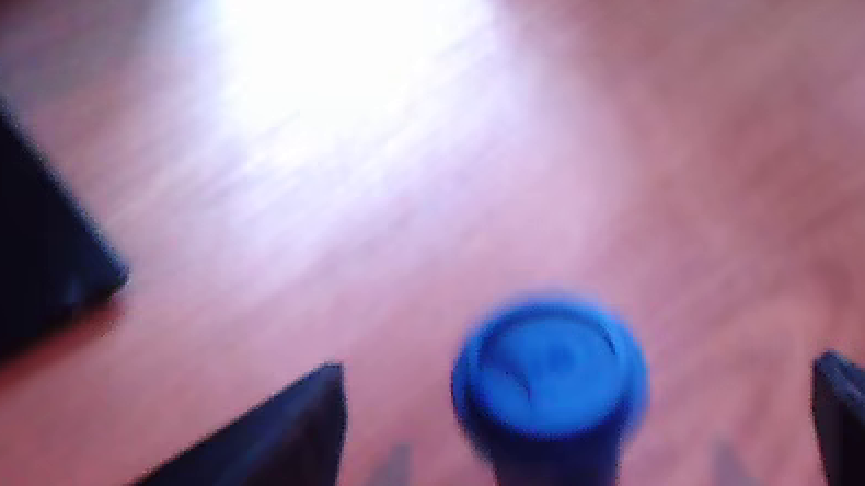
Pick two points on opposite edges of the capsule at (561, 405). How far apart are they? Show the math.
Actual span ≈ 3.4 cm
Opposite edges: (479, 452), (644, 360)
Apparent span = √((644 − 479)² + (452 − 360)²) = 189 px
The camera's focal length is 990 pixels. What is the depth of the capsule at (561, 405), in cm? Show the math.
Distance = focal length × actual span / apparent span = 990 × 3.4 / 189 = 17.8 cm
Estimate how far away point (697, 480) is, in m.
0.208
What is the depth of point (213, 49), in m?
0.323
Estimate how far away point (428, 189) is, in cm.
27.3
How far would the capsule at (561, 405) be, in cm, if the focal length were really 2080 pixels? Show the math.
Distance = focal length × actual span / apparent span = 2080 × 3.4 / 189 = 37.4 cm
